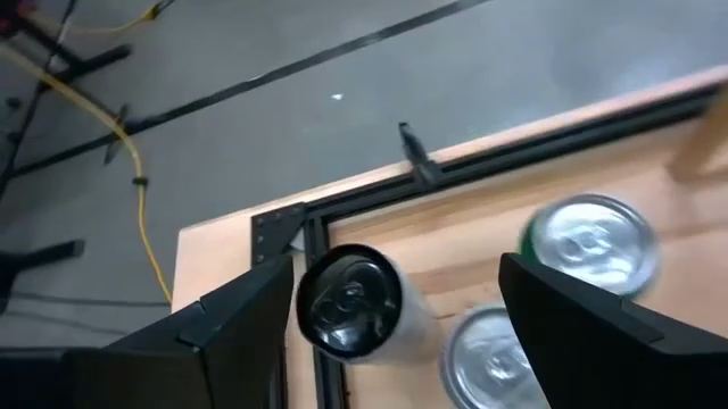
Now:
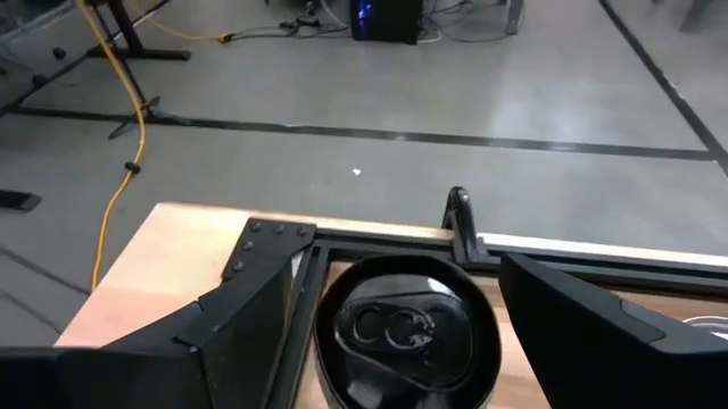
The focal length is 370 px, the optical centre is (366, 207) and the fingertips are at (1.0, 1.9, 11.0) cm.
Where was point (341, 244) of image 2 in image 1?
[329, 209]
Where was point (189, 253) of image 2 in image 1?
[221, 263]
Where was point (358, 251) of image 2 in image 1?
[343, 210]
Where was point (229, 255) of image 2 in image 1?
[250, 252]
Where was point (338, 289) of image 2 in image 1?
[304, 289]
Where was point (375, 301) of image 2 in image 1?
[327, 293]
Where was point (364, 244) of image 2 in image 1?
[346, 202]
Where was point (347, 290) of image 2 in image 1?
[310, 289]
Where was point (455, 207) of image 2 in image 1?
[407, 142]
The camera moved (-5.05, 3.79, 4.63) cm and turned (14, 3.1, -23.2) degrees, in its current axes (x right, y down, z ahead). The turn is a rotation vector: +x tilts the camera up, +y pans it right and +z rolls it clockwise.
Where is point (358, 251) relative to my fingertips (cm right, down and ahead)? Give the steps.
In image 1: (343, 210)
Lens distortion: small
Corrected for the turn = (343, 210) rotated by (-14, -3.1, 23.2) degrees = (304, 286)
Disparity in x = 304 - 358 = -54 px
Pixels from centre = 304 - 366 = -62 px
Depth = (focal length * move right - pixels from centre * move ahead) / disparity = (370 * (-5.05) - (-62) * 4.63) / (-54) = (-1868.5 - (-287.06)) / (-54) = -1581.44 / (-54) = 29.3 cm
Right of the camera = (x - centre x) * depth / focal length = (358 - 366) * 29.3 / 370 = -0.6 cm
Down from the camera = (y - centre y) * depth / focal length = (251 - 207) * 29.3 / 370 = 3.5 cm
From the fingertips = (right, down, depth) - fingertips = (-0.6, 3.5, 29.3) - (1.0, 1.9, 11.0) = (-1.6, 1.6, 18.3) cm
Between the fingers? no
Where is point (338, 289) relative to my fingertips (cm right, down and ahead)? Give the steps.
In image 1: (304, 289)
Lens distortion: small
Corrected for the turn = (304, 289) rotated by (-14, -3.1, 23.2) degrees = (229, 351)
Disparity in x = 229 - 338 = -109 px
Pixels from centre = 229 - 366 = -137 px
Depth = (focal length * move right - pixels from centre * move ahead) / disparity = (370 * (-5.05) - (-137) * 4.63) / (-109) = (-1868.5 - (-634.31)) / (-109) = -1234.19 / (-109) = 11.3 cm
Right of the camera = (x - centre x) * depth / focal length = (338 - 366) * 11.3 / 370 = -0.9 cm
Down from the camera = (y - centre y) * depth / focal length = (289 - 207) * 11.3 / 370 = 2.5 cm
From the fingertips = (right, down, depth) - fingertips = (-0.9, 2.5, 11.3) - (1.0, 1.9, 11.0) = (-1.9, 0.6, 0.3) cm
Between the fingers? yes
